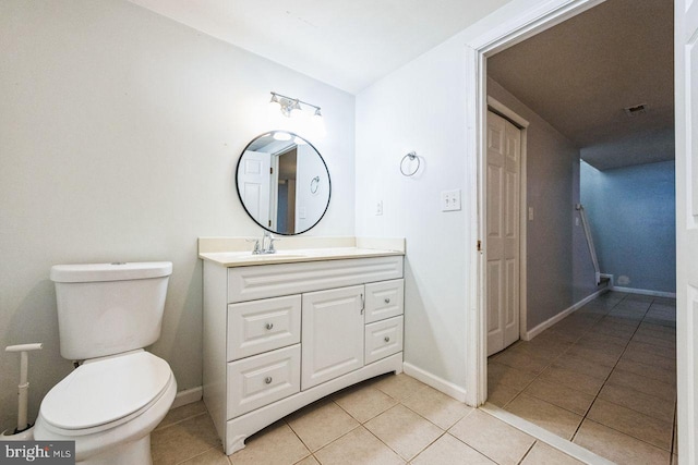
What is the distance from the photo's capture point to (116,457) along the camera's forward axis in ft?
3.06

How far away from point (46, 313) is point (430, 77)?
2.42 meters

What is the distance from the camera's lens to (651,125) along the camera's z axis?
297cm

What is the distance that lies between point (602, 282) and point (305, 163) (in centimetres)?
525

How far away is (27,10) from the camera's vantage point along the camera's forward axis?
1.24m

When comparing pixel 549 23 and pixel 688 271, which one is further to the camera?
pixel 549 23

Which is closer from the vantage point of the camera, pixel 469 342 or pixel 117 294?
pixel 117 294

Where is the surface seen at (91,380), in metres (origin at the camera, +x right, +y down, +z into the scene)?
(-0.94, 0.54, 1.01)

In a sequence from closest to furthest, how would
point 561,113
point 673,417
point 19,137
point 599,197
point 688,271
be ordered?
point 688,271 < point 19,137 < point 673,417 < point 561,113 < point 599,197

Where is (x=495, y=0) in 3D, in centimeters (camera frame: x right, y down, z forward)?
(75, -118, 141)

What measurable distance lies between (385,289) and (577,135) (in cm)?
322

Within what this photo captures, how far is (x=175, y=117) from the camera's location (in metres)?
1.58

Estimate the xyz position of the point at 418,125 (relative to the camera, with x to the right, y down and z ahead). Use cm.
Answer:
(47, -72, 187)

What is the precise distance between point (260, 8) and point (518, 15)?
1.33 m

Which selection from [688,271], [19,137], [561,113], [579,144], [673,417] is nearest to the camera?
[688,271]

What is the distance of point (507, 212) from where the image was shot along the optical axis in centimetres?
236

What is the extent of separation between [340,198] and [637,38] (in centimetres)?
211

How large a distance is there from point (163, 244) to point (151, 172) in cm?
40

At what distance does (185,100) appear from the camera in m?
1.61

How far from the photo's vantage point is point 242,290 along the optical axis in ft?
4.15

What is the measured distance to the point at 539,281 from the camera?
107 inches

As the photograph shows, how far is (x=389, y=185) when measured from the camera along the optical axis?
6.80 ft
